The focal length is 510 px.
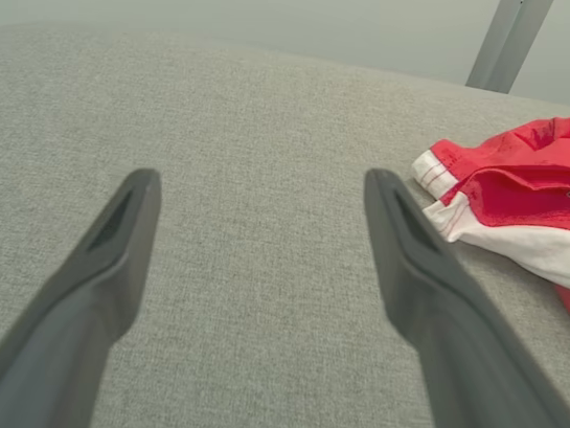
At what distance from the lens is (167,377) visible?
0.687ft

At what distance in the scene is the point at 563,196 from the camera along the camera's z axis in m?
0.278

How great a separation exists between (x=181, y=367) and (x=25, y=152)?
0.551 feet

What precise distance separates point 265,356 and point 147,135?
0.548ft

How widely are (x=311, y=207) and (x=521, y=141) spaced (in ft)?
0.430

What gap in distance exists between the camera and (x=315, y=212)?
0.292 metres

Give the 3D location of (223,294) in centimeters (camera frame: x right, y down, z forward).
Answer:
(-2.9, 3.7, 24.1)

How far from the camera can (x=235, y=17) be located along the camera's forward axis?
0.751 meters

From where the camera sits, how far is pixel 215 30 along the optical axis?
0.765 m

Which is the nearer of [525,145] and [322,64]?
[525,145]

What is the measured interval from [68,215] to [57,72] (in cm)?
17.1

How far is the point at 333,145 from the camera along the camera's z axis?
348 mm

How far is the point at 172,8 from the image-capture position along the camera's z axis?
2.439 ft

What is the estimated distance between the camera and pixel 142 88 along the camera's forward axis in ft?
1.212

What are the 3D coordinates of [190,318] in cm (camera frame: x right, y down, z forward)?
(-4.2, 4.6, 22.9)

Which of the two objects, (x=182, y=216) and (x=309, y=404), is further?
(x=182, y=216)

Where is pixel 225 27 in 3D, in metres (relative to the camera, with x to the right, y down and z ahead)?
(-0.092, -0.290, 0.761)

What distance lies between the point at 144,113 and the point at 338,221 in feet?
0.503

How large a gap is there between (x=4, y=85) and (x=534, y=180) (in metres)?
0.352

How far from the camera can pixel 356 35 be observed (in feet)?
2.525

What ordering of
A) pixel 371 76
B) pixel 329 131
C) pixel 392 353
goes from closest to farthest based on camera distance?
1. pixel 392 353
2. pixel 329 131
3. pixel 371 76

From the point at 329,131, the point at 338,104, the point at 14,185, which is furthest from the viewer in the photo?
the point at 338,104
